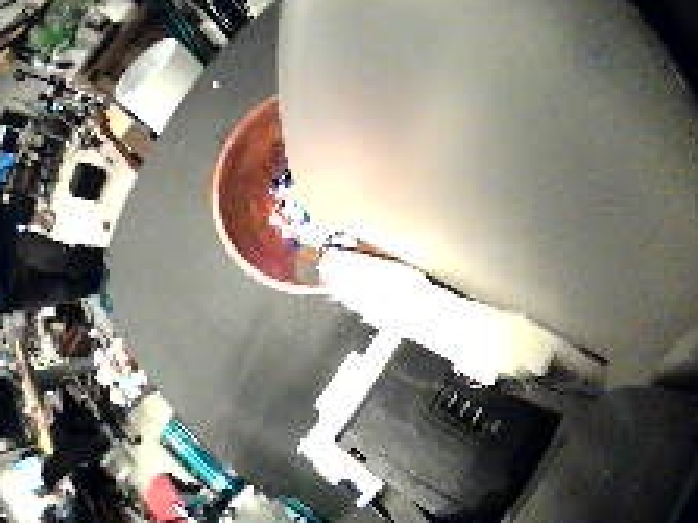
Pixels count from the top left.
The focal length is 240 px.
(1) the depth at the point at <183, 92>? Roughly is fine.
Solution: 22 inches
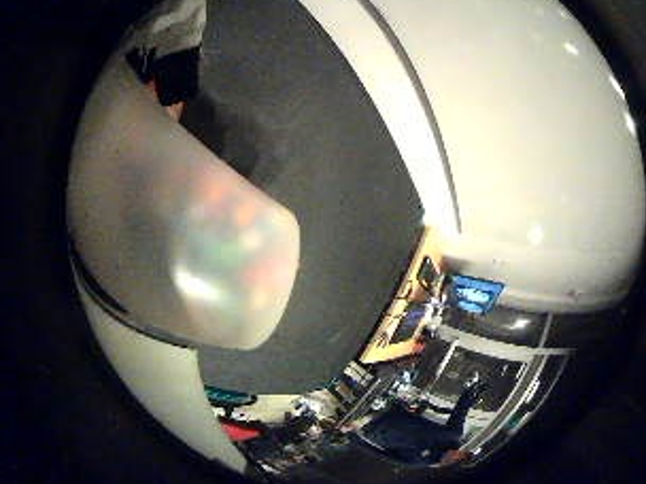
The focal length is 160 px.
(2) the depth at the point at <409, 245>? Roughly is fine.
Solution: 23 inches
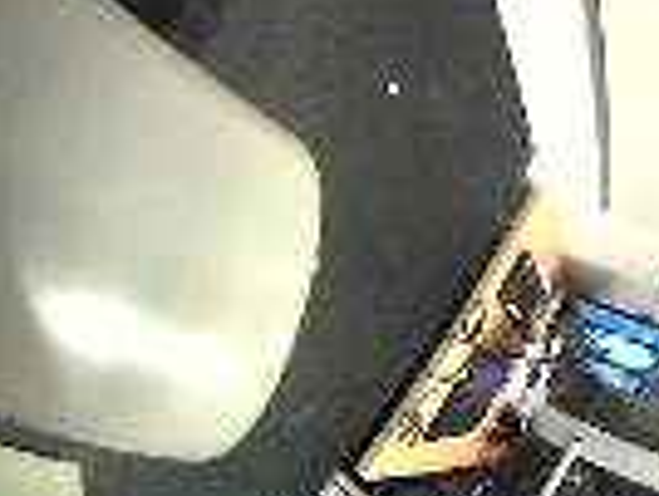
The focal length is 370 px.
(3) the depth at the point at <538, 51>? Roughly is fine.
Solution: 20 inches
